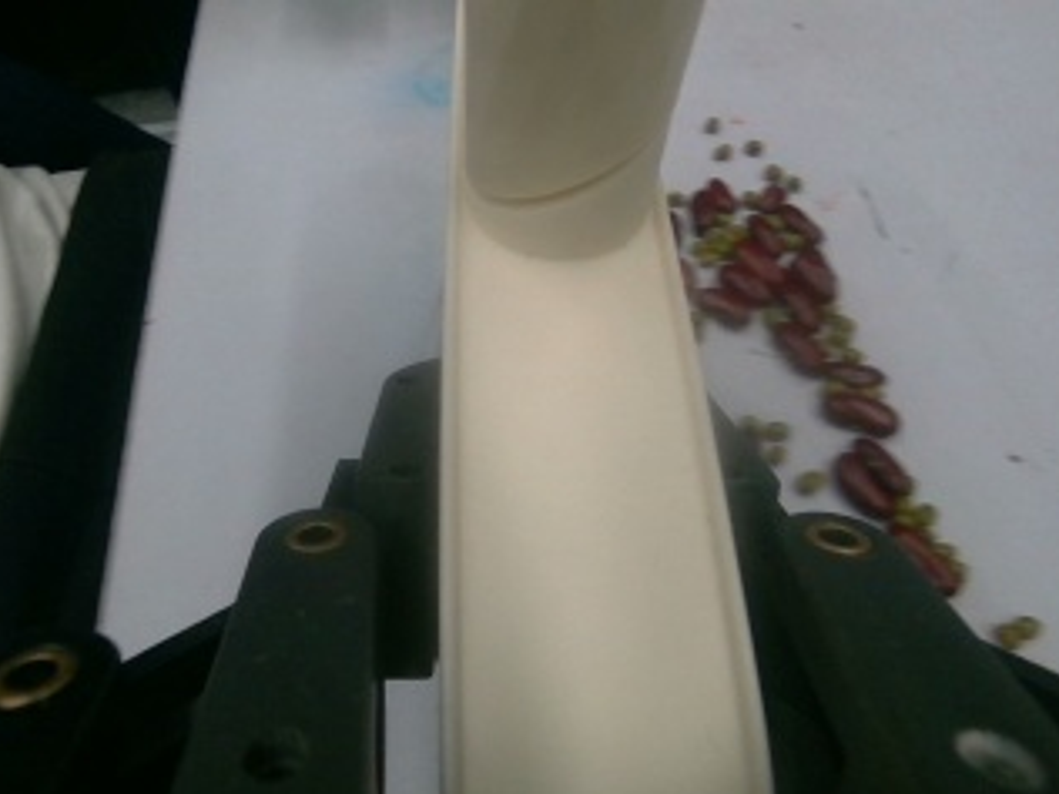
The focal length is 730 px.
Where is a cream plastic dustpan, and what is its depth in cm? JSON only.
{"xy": [594, 654], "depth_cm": 6.8}
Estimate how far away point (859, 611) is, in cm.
6.2
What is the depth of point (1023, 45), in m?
0.250
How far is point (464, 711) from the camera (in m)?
0.066
